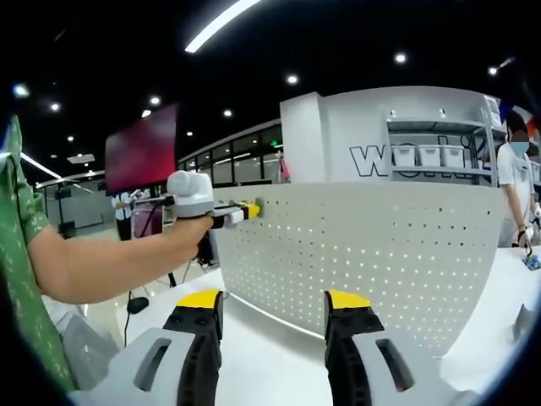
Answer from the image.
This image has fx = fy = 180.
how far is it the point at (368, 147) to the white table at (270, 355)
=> 271.1 cm.
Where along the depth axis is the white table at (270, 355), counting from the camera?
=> 30.9 cm.
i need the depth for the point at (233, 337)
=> 37.2 cm.
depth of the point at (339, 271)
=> 30.5 cm.
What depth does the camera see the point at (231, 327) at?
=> 40.8 cm.
